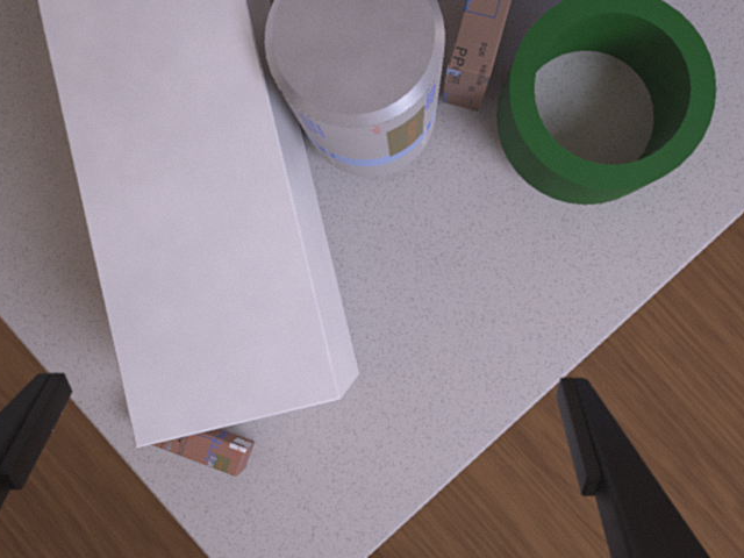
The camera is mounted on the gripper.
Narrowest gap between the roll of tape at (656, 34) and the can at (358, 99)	3.5 cm
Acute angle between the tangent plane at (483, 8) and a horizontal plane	0 degrees
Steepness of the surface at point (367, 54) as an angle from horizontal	0 degrees
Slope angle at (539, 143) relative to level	0 degrees
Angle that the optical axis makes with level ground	86 degrees
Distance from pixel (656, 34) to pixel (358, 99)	16.8 cm
